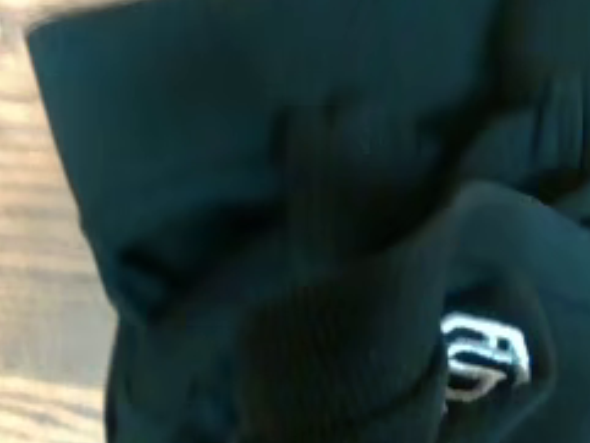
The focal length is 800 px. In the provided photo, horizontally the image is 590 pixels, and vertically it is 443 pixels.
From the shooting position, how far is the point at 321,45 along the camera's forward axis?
23.3 cm

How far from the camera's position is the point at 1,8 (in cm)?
24.9

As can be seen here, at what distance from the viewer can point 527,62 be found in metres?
0.22

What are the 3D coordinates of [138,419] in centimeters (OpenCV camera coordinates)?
(-5.0, 6.4, 25.8)

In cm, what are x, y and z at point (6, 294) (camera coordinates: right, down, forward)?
(-9.6, 2.5, 27.2)

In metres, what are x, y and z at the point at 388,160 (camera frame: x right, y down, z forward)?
(0.027, -0.017, 0.228)

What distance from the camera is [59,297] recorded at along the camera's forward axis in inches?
10.62

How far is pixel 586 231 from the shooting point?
0.724 ft

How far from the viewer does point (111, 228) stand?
0.24 meters

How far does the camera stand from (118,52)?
0.790 feet

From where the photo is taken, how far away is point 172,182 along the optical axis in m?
0.24

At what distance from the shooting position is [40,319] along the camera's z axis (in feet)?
0.90

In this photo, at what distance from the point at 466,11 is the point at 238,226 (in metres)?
0.09

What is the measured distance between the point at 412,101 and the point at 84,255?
118mm
